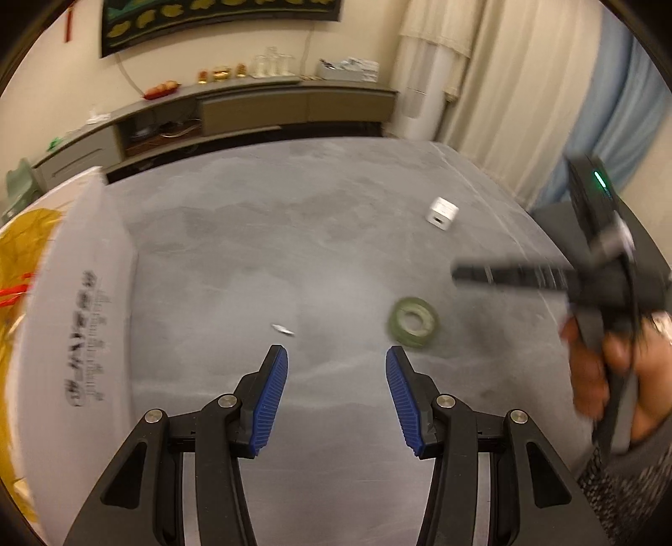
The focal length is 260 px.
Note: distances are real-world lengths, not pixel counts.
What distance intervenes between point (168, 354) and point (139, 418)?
0.211 feet

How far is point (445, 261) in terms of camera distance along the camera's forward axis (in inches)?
11.41

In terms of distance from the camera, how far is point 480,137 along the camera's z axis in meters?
1.348

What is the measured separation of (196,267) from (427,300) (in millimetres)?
241

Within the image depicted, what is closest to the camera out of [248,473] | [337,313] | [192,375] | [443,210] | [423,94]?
[248,473]

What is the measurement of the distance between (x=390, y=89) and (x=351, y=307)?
168.2 centimetres

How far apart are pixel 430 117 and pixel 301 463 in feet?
6.310

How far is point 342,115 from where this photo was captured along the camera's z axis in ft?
4.264

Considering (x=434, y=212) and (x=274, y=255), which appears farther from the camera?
(x=434, y=212)

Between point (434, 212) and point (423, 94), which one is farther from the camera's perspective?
point (423, 94)

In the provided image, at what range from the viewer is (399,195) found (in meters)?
0.364

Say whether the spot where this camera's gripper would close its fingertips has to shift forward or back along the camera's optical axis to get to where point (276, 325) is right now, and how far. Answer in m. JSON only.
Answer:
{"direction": "forward", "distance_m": 0.085}

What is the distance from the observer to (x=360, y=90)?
1.207m

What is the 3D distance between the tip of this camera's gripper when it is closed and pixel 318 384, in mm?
74

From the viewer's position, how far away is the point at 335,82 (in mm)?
1203

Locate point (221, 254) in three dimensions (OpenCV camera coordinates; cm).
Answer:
(-12.2, -3.2, 25.5)

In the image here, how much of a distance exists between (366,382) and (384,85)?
74.66 inches

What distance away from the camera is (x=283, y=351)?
0.379 feet

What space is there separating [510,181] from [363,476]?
1785 mm

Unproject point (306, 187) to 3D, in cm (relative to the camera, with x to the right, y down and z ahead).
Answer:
(-4.1, -13.7, 34.6)

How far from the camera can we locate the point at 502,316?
251 millimetres

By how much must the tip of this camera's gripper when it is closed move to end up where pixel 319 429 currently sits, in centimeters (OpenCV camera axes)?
(-1.1, 7.2, 3.7)

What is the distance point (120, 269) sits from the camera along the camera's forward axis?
18.6 cm

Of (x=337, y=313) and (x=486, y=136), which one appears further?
(x=486, y=136)

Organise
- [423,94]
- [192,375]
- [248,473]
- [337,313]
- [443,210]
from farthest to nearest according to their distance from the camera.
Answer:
[423,94], [443,210], [337,313], [192,375], [248,473]

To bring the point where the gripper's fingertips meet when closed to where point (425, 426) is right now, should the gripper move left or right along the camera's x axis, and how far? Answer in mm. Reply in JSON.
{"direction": "right", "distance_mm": 28}

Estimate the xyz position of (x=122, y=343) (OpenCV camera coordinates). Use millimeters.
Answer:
(-185, 51, 162)
